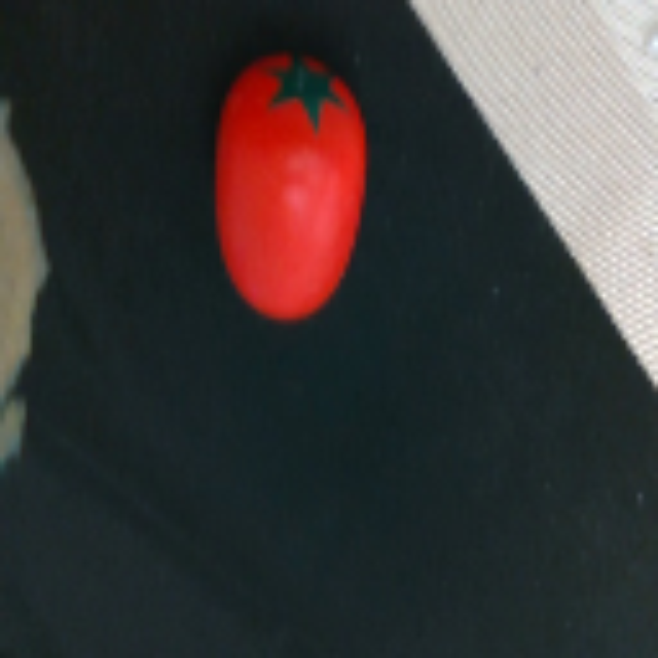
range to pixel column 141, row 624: 13.1 inches
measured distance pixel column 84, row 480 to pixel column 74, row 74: 5.5 inches
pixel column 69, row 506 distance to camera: 11.6 inches
